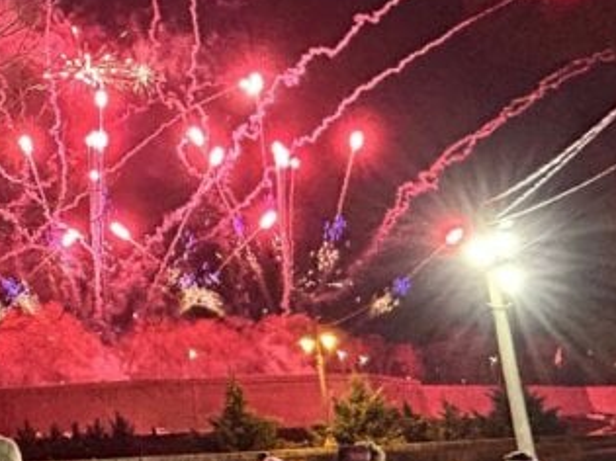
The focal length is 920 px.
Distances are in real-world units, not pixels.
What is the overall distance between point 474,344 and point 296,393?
32.1 metres

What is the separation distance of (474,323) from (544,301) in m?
4.79

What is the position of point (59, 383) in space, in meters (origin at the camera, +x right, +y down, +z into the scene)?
(-10.50, 6.50, 38.03)

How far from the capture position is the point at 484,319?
6904 cm

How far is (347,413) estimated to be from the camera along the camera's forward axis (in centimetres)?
2758

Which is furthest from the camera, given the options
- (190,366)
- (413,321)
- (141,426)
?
(413,321)

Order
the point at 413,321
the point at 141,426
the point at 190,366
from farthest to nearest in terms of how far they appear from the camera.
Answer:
the point at 413,321 > the point at 190,366 > the point at 141,426

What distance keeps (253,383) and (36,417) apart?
885 cm

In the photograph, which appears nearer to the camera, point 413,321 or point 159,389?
point 159,389

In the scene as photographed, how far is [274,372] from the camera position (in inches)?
1685

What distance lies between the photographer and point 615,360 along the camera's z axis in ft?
242

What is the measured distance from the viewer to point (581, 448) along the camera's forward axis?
35023 mm

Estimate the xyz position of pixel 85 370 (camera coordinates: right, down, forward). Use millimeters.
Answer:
(-10234, 6404, 41398)

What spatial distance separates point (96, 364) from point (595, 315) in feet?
115

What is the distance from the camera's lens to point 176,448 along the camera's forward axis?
2876 centimetres

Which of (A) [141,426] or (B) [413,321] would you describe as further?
(B) [413,321]

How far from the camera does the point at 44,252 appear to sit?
41859 mm

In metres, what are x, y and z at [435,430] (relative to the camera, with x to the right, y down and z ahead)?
(3.62, 6.24, 31.87)

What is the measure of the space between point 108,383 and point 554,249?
32.6 meters

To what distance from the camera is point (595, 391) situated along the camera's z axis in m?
63.5

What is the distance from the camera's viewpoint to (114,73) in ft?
90.5

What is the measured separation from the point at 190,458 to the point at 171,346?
59.2 ft
